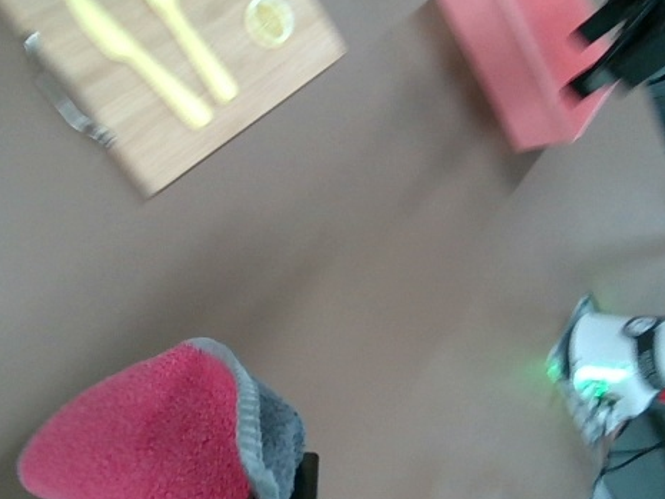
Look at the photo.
is the cloth located at [146, 442] nearer to camera compared to the spot at pixel [69, 82]
Answer yes or no.

yes

Depth estimate for the spot at pixel [617, 216], please. In centimetres, please. Leave out the unit.

123.6

Find the depth of the spot at pixel [218, 112]. In centimetres, please. Leave out the unit.

62.3

Based on this photo, what's the distance between the cloth located at [146, 442] and the spot at pixel [617, 216]? In centimetres, please. Leave out the unit.

127.8

